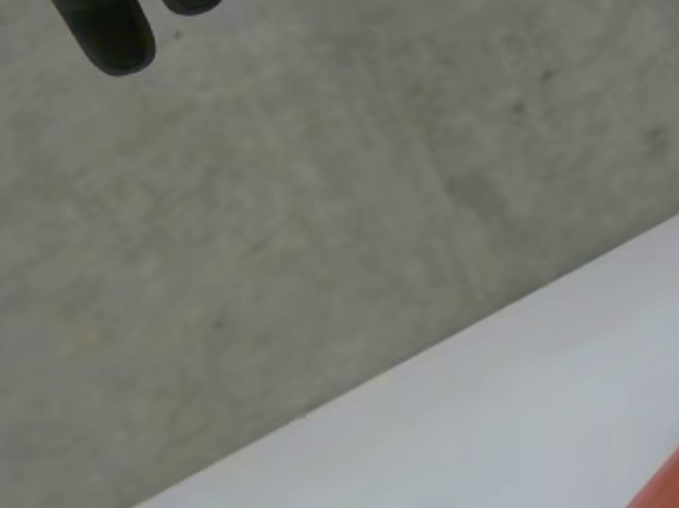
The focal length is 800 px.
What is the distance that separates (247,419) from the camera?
669mm

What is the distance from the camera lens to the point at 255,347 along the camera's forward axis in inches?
26.23

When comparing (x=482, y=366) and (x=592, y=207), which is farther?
(x=592, y=207)

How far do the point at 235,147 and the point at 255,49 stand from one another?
7.9cm

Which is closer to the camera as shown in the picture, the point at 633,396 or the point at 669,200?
the point at 633,396

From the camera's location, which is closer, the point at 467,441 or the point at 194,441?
the point at 467,441

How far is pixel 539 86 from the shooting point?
2.255 feet

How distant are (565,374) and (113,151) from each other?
0.379 metres

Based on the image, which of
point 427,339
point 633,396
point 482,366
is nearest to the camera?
point 633,396

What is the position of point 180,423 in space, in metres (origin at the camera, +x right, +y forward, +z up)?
(-0.126, 0.661, -0.136)

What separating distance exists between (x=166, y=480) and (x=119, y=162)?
0.255m

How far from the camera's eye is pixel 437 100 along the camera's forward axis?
675mm

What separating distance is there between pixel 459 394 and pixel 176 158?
0.288 meters

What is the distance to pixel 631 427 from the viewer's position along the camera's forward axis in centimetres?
39.5

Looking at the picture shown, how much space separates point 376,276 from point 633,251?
8.85 inches

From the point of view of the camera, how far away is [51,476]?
64.9cm

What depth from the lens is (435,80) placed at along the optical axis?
26.49 inches

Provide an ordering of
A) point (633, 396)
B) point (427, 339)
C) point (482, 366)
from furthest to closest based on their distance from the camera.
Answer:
point (427, 339)
point (482, 366)
point (633, 396)

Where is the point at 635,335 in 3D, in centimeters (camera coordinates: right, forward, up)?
(19.2, 50.2, -5.3)

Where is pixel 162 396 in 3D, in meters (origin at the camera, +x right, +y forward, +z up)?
(-0.139, 0.658, -0.114)

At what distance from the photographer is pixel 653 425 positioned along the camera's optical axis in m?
0.386

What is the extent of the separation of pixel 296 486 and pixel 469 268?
9.98 inches

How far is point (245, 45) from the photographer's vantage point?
648 millimetres
